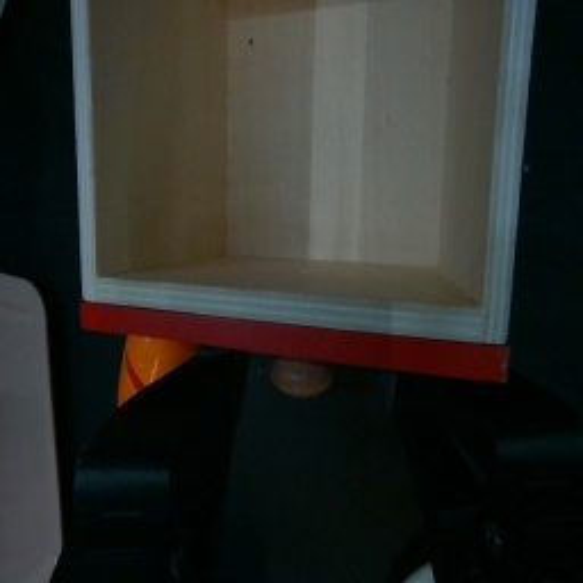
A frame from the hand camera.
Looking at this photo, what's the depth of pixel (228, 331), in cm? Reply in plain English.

9.4 cm.

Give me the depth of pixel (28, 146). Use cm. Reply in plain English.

Roughly 22.0 cm from the viewpoint.

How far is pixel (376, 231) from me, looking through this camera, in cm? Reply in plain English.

Pixel (376, 231) sits about 15.4 cm away.

